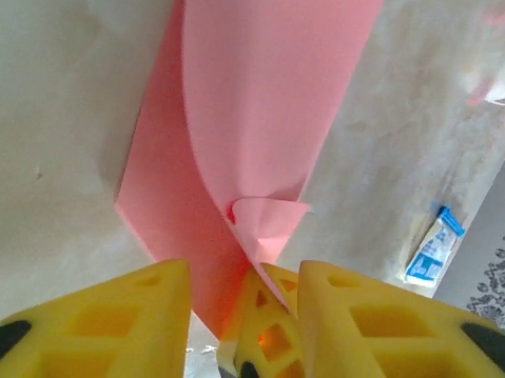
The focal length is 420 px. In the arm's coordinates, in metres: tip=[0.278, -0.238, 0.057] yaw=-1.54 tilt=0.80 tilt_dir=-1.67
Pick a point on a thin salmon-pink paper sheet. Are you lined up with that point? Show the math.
Thin salmon-pink paper sheet: at (276, 4)
Where the gripper would land if lowered vertically: (134, 190)
Gap right in the picture ≈ 0.057 m
Gap up in the picture ≈ 0.043 m
Picture right, in the arm's axes = (cos(yaw), sin(yaw)) = (cos(-1.54), sin(-1.54)) = (0.031, -1.000)
Picture up, in the arm's axes = (-sin(yaw), cos(yaw)) = (1.000, 0.031)
Move = gap right × picture right + gap up × picture up = 0.057 × (0.031, -1.000) + 0.043 × (1.000, 0.031) = (0.045, -0.056) m
Goal = tip + move = (0.278, -0.238) + (0.045, -0.056) = (0.323, -0.294) m
Length of the move = √(0.045² + (-0.056)²) = 0.072 m
Lined up (within 0.02 m)? 0.072 ≥ 0.02, so no
